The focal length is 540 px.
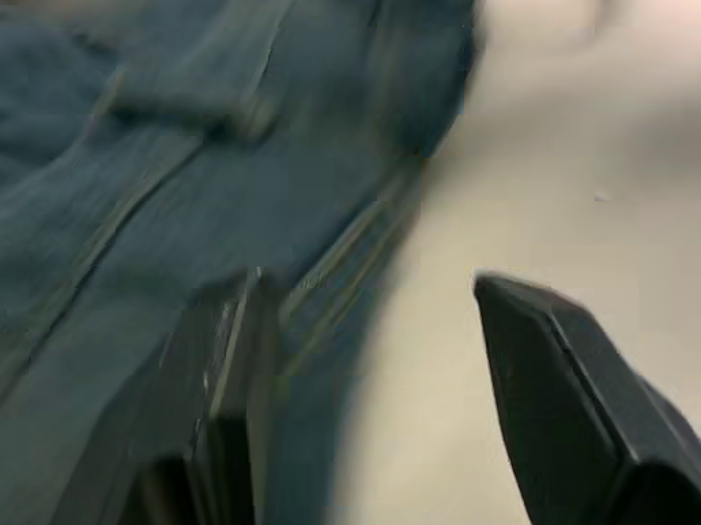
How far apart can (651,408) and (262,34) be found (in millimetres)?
201

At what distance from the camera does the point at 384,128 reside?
19.2 cm

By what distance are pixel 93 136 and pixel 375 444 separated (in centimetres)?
12.6

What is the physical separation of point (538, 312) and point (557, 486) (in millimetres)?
22

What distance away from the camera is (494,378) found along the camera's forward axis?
0.089 metres

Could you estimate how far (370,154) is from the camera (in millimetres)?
180

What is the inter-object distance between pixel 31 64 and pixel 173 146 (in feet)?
0.235

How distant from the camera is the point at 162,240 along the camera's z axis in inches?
5.25

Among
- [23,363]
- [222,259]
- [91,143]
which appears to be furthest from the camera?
[91,143]

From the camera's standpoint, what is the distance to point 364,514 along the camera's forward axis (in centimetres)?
11.0

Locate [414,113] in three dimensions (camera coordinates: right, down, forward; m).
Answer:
(0.024, -0.056, 0.204)

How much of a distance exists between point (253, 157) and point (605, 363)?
0.398 ft

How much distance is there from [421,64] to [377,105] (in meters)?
0.042

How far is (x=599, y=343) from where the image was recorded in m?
0.068

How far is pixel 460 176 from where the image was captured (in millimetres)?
205

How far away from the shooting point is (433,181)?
0.658 ft

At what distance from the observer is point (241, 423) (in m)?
0.058

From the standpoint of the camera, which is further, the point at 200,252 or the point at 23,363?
the point at 200,252

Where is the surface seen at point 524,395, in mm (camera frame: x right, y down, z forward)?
(24, 19, 76)

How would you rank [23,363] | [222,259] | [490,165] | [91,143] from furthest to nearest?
[490,165], [91,143], [222,259], [23,363]

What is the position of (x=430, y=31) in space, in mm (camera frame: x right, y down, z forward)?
(36, -105, 246)

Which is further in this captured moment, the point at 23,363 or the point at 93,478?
the point at 23,363

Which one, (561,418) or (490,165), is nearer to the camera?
(561,418)
